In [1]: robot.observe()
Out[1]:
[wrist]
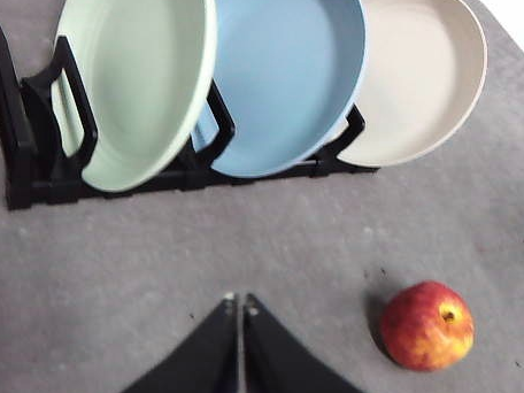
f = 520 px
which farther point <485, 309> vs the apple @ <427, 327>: point <485, 309>
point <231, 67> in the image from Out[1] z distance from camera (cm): 50.5
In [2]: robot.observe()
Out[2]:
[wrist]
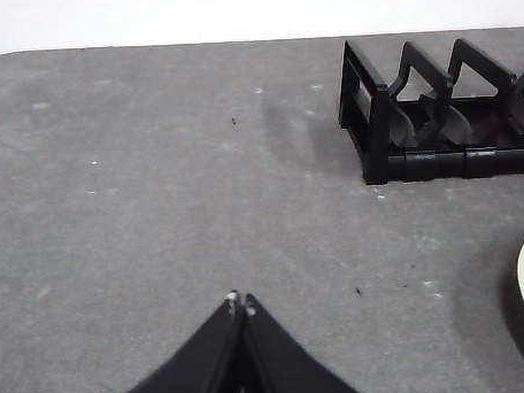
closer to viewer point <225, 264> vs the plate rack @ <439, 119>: point <225, 264>
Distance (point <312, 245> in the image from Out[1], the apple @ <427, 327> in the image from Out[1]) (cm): 12.8
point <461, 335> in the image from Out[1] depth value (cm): 44.2
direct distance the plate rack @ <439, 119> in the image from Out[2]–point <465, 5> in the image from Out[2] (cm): 44.0
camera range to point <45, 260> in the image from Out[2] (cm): 33.3
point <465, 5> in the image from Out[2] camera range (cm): 75.4
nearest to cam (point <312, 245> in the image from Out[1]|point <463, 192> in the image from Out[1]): point <312, 245> in the image from Out[1]
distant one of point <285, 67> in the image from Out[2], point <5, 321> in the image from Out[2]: point <285, 67> in the image from Out[2]
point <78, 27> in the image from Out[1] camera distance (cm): 45.0
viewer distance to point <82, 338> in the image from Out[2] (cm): 27.7
